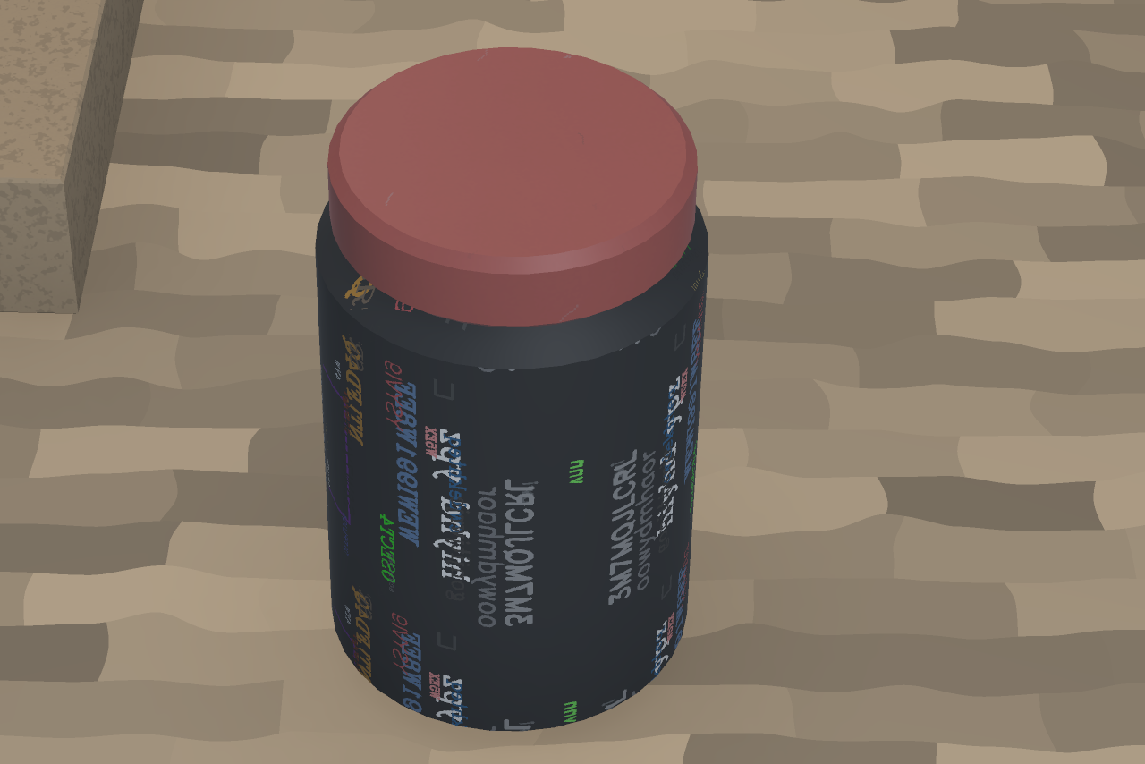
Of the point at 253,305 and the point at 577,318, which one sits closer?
the point at 577,318

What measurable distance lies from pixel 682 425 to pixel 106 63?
0.690 feet

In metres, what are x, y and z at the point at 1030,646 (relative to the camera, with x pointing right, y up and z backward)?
(0.088, -0.051, -0.601)

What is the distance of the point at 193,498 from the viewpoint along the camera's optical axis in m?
0.628

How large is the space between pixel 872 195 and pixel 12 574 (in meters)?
0.217

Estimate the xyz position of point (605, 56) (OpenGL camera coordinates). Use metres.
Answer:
(0.008, 0.077, -0.745)

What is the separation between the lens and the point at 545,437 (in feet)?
1.728

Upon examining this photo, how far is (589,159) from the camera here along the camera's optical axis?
52.6 cm

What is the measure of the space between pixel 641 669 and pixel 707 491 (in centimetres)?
6.3

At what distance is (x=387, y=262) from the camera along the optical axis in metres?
0.514

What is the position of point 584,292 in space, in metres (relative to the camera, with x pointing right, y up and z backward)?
(0.002, 0.015, -0.512)

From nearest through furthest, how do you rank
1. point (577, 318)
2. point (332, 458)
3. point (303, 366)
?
point (577, 318), point (332, 458), point (303, 366)

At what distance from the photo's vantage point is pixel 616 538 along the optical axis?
550mm

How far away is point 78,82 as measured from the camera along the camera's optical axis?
67.2 cm

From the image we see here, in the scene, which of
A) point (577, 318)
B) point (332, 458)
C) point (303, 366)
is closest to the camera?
point (577, 318)

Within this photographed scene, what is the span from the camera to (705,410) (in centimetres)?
65.1

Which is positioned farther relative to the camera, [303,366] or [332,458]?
[303,366]

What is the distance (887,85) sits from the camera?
0.739 m

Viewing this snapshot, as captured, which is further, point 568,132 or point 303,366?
point 303,366

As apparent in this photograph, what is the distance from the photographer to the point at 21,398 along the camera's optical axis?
65.0 cm

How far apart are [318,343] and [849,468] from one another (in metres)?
0.116

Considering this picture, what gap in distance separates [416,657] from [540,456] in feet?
0.190
